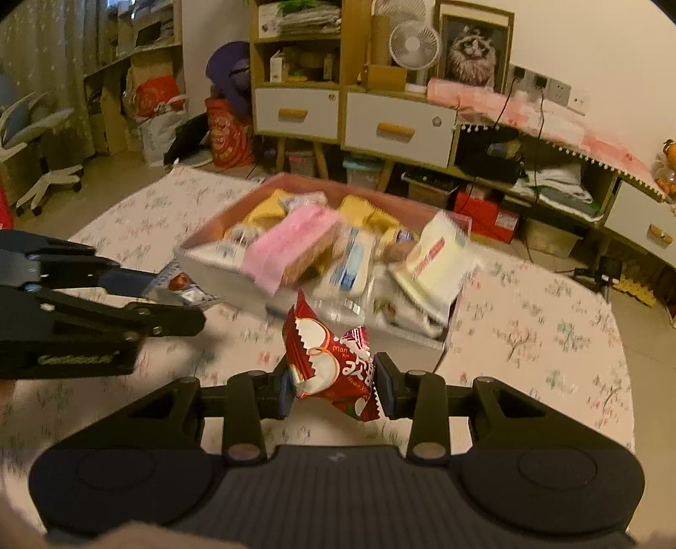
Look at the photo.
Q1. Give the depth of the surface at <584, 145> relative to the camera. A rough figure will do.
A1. It's 65cm away.

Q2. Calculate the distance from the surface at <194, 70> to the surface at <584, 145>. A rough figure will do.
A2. roughly 192cm

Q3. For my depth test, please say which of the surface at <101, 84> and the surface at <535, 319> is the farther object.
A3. The surface at <101, 84> is the farther one.

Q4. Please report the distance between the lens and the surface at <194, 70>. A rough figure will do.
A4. 138cm from the camera.

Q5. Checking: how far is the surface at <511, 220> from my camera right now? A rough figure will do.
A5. Roughly 92cm.

